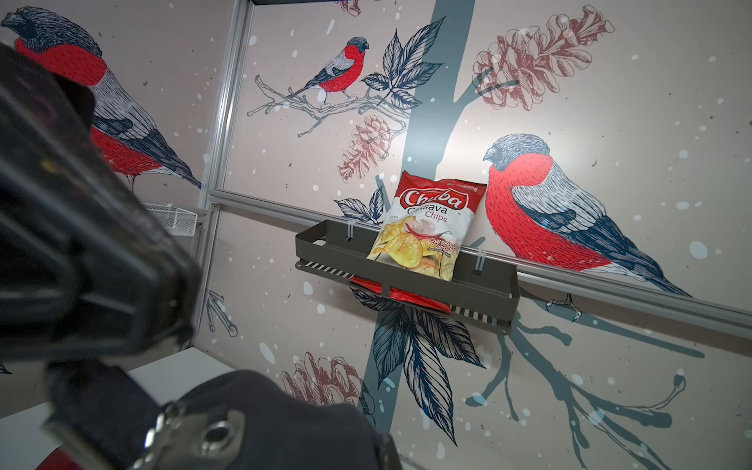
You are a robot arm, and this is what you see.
Can the hand, opened 8 cm, get around the chip bag?
(a) No
(b) Yes
(a) No
How far is the chip bag from where the picture was taken?
(a) 96.0 cm
(b) 49.4 cm
(c) 13.1 cm
(d) 25.5 cm
(b) 49.4 cm
